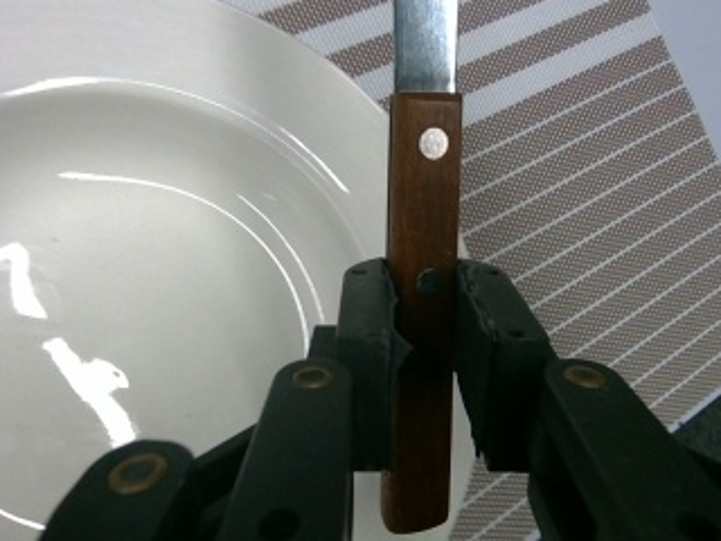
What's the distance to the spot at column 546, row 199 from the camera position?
Maybe 7.7 inches.
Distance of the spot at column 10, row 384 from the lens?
It's roughly 5.8 inches from the lens.
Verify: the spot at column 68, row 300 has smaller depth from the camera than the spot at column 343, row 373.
Nope.
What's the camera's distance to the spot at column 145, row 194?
Around 6.1 inches.
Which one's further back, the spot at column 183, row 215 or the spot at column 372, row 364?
The spot at column 183, row 215 is the more distant one.
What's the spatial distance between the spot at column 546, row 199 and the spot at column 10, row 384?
About 7.7 inches, straight-line.
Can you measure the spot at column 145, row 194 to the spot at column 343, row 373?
4.6 inches or so.
